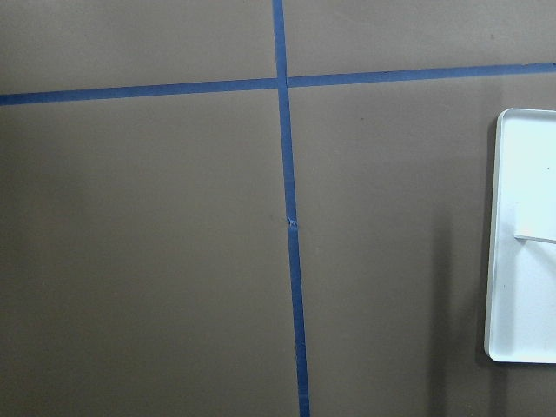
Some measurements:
1. Estimate how far from the lens the white tray @ (522, 235) is. Report lengths in cm. Format: JSON
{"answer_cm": 38.9}
2. how far away is the point at (172, 188) from the camera in this shot
Report lengths in cm. Format: JSON
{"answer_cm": 38.1}
3. Depth reading at the point at (538, 248), in cm? Format: JSON
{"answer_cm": 38.9}
4. I want to know how far the point at (6, 27) is from the camera. Report lengths in cm. Format: JSON
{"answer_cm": 37.5}
5. How far is the point at (259, 307) from me, looking through this camera, in cm? Format: JSON
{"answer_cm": 38.4}
